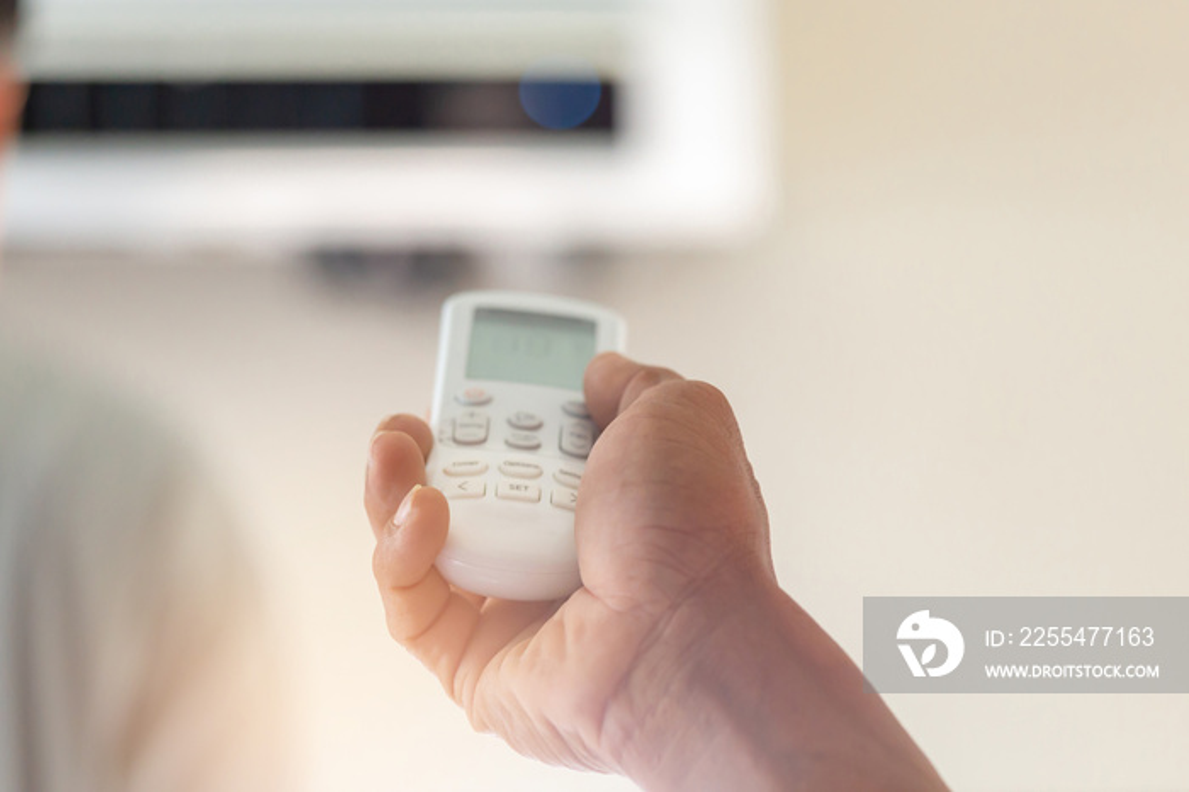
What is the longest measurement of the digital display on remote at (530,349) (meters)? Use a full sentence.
The true length of the digital display on remote at (530,349), not its pixel size, is 0.040 m.

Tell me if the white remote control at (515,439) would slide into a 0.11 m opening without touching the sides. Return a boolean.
true

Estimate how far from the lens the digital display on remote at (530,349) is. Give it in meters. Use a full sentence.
The distance between the camera and the digital display on remote at (530,349) comes out to 0.552 m.

